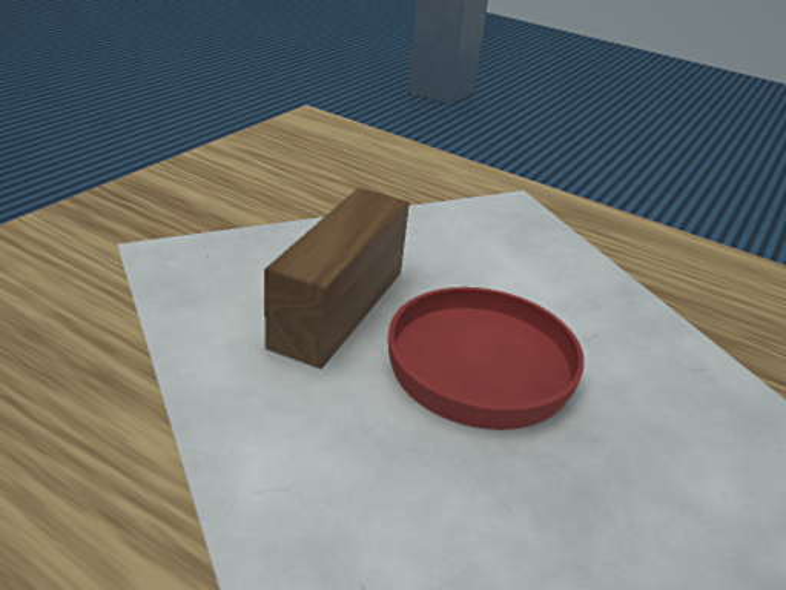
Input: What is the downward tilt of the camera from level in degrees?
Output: 34
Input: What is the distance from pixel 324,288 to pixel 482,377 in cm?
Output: 7.7
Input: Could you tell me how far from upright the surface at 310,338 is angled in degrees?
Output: 0
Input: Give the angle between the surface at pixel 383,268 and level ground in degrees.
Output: 90
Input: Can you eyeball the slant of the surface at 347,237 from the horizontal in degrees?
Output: 0
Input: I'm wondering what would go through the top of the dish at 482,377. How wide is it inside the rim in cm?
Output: 7.8
